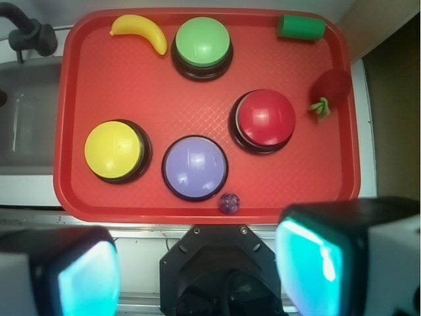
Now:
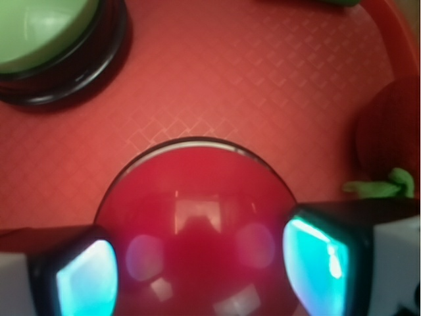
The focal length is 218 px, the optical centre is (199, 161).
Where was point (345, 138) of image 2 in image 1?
[310, 92]
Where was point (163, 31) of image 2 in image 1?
[244, 53]
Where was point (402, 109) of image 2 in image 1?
[324, 79]
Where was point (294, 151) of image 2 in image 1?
[291, 96]
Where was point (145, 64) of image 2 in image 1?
[239, 65]
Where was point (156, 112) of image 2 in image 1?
[244, 82]
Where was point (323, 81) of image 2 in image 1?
[302, 72]
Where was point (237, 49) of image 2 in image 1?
[271, 60]
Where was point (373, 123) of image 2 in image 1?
[316, 85]
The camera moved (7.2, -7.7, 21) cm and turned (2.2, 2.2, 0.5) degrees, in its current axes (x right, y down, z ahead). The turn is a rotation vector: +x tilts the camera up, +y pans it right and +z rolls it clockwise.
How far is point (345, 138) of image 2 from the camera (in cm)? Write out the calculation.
Same point in image 1: (310, 92)
Lens distortion: too large to triangulate
Depth by eye ≈ 11.2 cm
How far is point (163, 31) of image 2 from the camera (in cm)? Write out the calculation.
Same point in image 1: (244, 53)
Lens distortion: small
Corrected for the turn = (244, 53) rotated by (-2.2, -2.2, -0.5) degrees = (234, 64)
Disparity in x = 234 − 163 = 71 px
Pixels from centre = 234 − 199 = 35 px
Depth = (focal length × move right − pixels from centre × move ahead) / disparity = (218 × 7.2 − 35 × 21) / 71 = (1569.6 − 735) / 71 = 834.6 / 71 = 11.8 cm
